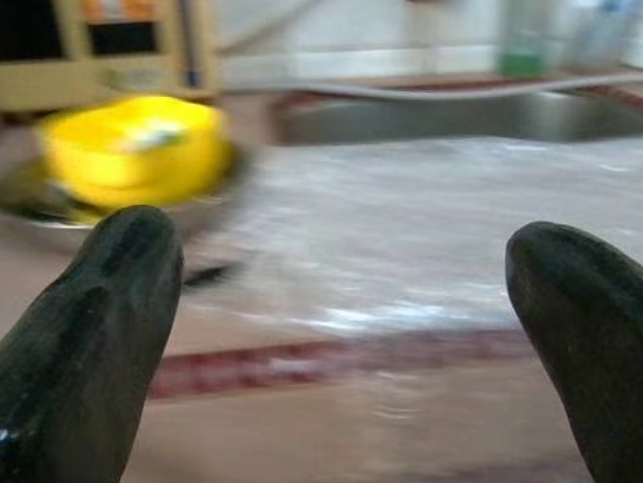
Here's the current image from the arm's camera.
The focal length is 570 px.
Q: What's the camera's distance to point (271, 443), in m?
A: Along the camera's viewing axis, point (271, 443) is 0.246 m out.
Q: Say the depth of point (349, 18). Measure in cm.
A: Point (349, 18) sits 70.5 cm from the camera.
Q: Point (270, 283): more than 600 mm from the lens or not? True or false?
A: False.
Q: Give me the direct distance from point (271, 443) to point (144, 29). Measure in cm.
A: The actual distance between point (271, 443) and point (144, 29) is close to 42.9 cm.
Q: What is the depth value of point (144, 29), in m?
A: Point (144, 29) lies at roughly 0.524 m from the camera.
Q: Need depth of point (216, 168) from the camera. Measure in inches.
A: The depth of point (216, 168) is 14.0 in.
